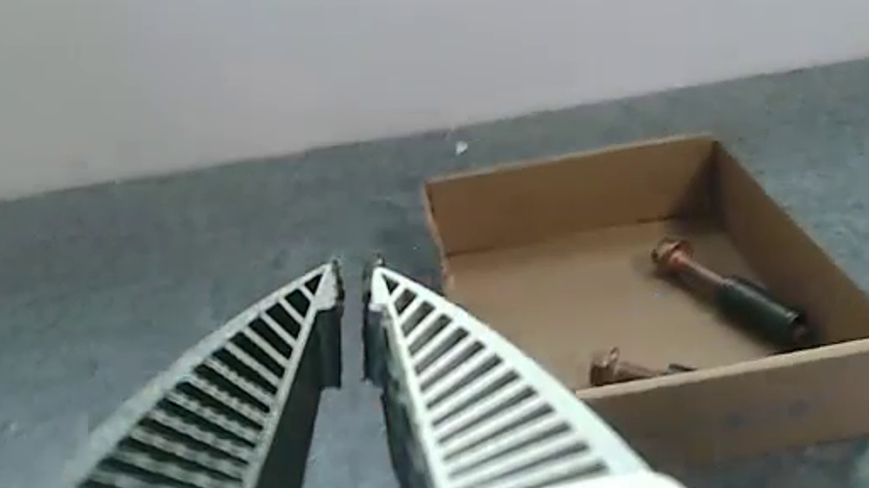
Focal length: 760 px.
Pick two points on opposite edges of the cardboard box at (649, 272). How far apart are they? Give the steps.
Physical size ≈ 17.9 cm
Opposite edges: (517, 166), (851, 436)
Size in pixels = sqrt((851 - 517)^2 + (436 - 166)^2) = 429 px
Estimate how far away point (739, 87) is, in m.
0.523
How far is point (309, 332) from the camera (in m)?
0.115
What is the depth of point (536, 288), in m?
0.385
